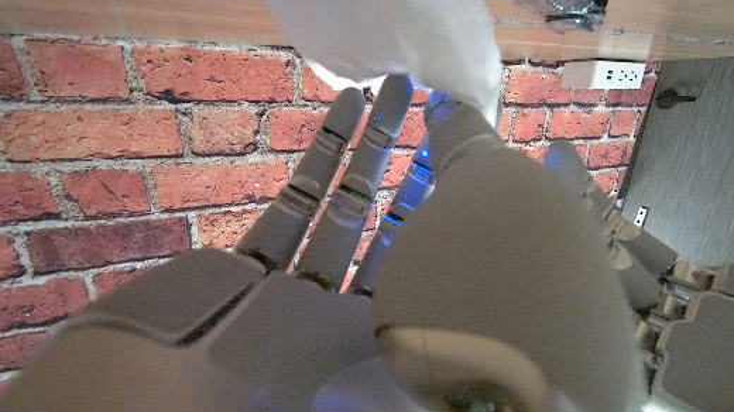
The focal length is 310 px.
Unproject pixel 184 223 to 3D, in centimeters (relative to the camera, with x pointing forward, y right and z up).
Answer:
(48.1, -26.6, -2.5)

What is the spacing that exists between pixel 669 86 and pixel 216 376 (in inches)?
81.37

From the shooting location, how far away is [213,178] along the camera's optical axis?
474 millimetres

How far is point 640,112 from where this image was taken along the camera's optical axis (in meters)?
0.728

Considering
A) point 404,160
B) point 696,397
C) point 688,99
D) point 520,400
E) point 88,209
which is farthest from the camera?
point 688,99

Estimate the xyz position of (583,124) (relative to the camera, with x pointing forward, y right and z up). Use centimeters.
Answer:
(68.4, 49.3, 17.0)

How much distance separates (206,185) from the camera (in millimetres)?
474

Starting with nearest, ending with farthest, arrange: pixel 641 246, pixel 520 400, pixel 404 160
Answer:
pixel 520 400 < pixel 641 246 < pixel 404 160

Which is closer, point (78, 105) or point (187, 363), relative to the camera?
point (187, 363)

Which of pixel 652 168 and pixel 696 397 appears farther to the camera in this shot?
pixel 652 168

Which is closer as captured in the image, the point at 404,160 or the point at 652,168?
the point at 404,160

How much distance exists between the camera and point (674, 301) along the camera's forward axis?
147 mm

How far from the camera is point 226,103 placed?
0.454 m

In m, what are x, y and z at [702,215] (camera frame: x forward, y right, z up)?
(1.271, 1.478, -0.037)

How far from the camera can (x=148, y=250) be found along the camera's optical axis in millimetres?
477

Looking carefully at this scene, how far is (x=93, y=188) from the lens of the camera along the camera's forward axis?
0.438 metres

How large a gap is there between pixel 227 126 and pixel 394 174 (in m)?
0.271

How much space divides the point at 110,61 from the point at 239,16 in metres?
0.242

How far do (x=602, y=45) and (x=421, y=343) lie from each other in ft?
1.693

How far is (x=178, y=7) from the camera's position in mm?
246

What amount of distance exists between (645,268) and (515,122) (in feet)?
1.698

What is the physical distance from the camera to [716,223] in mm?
1225

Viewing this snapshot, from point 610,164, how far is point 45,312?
1.117 meters
